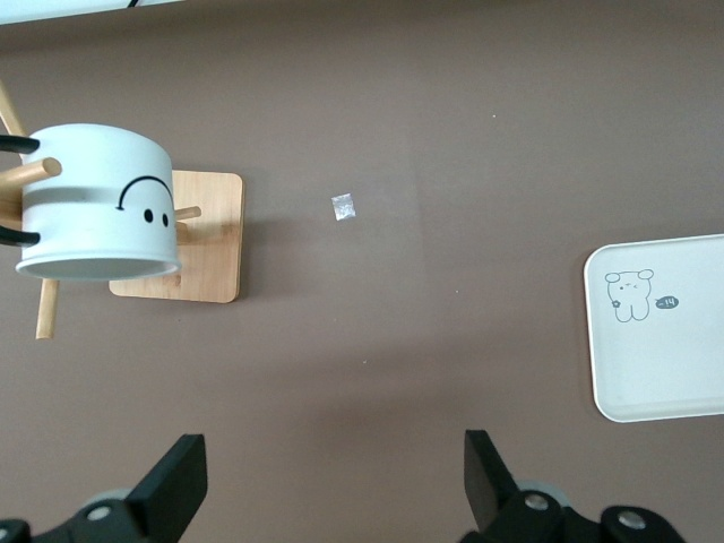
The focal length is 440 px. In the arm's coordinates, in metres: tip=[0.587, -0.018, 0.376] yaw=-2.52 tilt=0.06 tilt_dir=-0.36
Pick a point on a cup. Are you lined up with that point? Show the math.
Cup: pixel (98, 223)
Spot straight below the gripper: (368, 315)
Gap right in the picture ≈ -0.150 m
Gap up in the picture ≈ 0.093 m
Picture right, in the arm's axes = (cos(yaw), sin(yaw)) = (cos(-2.52), sin(-2.52)) = (-0.813, -0.582)
Picture up, in the arm's axes = (-sin(yaw), cos(yaw)) = (0.582, -0.813)
Move = gap right × picture right + gap up × picture up = -0.150 × (-0.813, -0.582) + 0.093 × (0.582, -0.813) = (0.176, 0.012) m
New position = tip + move = (0.587, -0.018) + (0.176, 0.012) = (0.763, -0.006) m
Distance to move = √(0.176² + 0.012²) = 0.176 m
Lined up (within 0.02 m)? 0.176 ≥ 0.02, so no
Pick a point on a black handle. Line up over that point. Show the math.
Black handle: pixel (20, 240)
Spot straight below the gripper: (368, 315)
Gap right in the picture ≈ -0.185 m
Gap up in the picture ≈ 0.083 m
Picture right, in the arm's axes = (cos(yaw), sin(yaw)) = (cos(-2.52), sin(-2.52)) = (-0.813, -0.582)
Picture up, in the arm's axes = (-sin(yaw), cos(yaw)) = (0.582, -0.813)
Move = gap right × picture right + gap up × picture up = -0.185 × (-0.813, -0.582) + 0.083 × (0.582, -0.813) = (0.199, 0.040) m
New position = tip + move = (0.587, -0.018) + (0.199, 0.040) = (0.786, 0.022) m
Distance to move = √(0.199² + 0.040²) = 0.203 m
Already lined up (within 0.02 m)? 0.203 ≥ 0.02, so no
